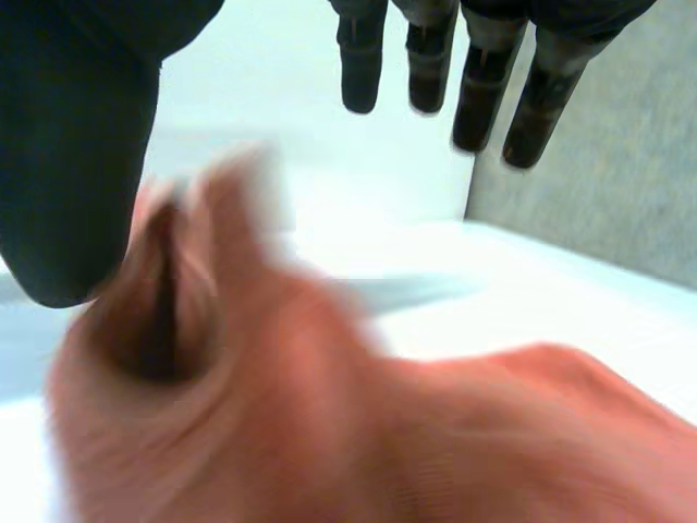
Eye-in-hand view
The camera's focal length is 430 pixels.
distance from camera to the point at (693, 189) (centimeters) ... 59.6
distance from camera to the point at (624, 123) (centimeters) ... 66.3
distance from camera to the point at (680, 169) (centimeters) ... 60.6
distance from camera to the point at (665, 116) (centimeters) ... 61.6
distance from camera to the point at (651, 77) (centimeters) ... 62.6
